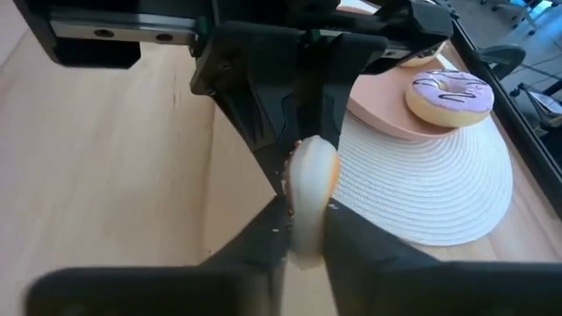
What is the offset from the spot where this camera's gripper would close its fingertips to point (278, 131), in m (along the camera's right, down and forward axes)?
(-0.011, -0.030, 0.004)

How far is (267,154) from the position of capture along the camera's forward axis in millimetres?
124

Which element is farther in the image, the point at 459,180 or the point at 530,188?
the point at 530,188

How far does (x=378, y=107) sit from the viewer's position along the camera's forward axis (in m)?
0.287

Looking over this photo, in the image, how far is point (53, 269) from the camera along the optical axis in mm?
139

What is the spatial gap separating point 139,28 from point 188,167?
10.6cm

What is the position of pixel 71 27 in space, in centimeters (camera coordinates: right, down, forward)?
(-6.7, -4.3, 9.2)

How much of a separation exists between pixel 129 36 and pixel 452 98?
28.0cm

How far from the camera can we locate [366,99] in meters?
0.288

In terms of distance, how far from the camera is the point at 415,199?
24.8cm

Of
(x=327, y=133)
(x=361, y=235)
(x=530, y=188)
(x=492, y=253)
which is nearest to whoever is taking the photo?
(x=361, y=235)

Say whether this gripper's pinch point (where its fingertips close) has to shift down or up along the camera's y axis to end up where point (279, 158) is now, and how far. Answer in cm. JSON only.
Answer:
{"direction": "up", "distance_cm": 1.9}

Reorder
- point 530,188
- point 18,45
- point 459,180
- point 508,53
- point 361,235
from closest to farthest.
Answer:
1. point 361,235
2. point 18,45
3. point 459,180
4. point 530,188
5. point 508,53

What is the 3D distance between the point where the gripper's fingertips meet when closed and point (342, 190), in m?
0.122

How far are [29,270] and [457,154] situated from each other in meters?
0.357

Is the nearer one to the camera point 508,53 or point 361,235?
point 361,235

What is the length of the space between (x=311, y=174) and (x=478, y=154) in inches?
12.09

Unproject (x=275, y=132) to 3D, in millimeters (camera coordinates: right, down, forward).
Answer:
(-2, -11, 113)

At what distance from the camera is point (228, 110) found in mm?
138

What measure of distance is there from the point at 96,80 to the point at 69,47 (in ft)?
0.347

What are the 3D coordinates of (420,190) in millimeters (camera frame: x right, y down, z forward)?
(127, 27, 256)

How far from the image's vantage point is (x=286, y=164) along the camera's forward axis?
0.108 metres

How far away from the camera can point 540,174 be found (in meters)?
0.343

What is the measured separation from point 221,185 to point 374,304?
5.69 inches

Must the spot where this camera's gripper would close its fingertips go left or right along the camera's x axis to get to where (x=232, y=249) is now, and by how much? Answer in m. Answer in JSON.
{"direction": "left", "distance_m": 0.021}

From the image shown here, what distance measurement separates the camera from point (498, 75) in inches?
18.35
